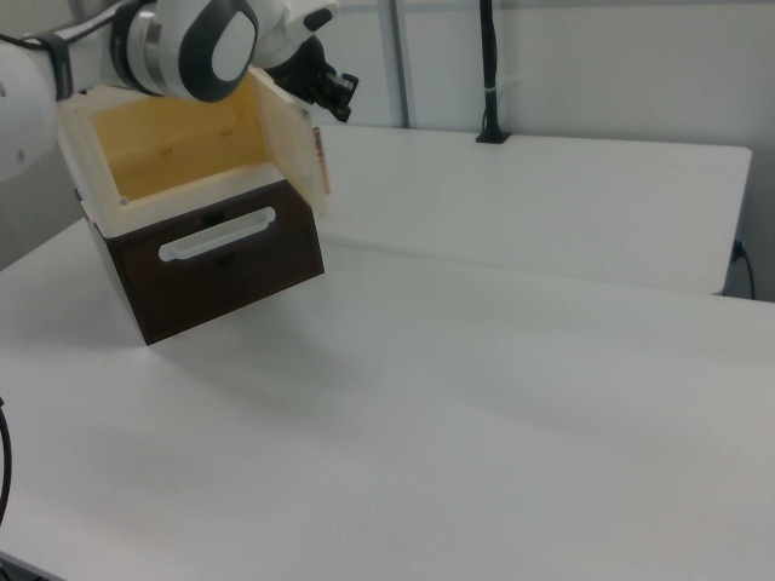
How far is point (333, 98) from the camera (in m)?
0.984
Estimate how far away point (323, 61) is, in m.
0.903
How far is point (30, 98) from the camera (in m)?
0.581
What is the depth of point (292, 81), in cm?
89.5
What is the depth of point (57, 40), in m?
0.722
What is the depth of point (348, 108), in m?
1.009
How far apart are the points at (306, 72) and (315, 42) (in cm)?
3.6
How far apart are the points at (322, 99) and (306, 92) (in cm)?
2.2
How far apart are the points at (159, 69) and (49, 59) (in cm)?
10.2
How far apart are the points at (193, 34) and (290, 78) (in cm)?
18.2
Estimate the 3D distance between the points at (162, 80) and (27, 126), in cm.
19.9
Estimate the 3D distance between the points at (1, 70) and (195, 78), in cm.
20.4
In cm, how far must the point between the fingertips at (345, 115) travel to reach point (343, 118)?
1.6
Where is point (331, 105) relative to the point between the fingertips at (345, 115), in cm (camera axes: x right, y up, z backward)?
-1.7, 0.2, 4.8
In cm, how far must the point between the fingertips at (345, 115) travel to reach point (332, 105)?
5.2
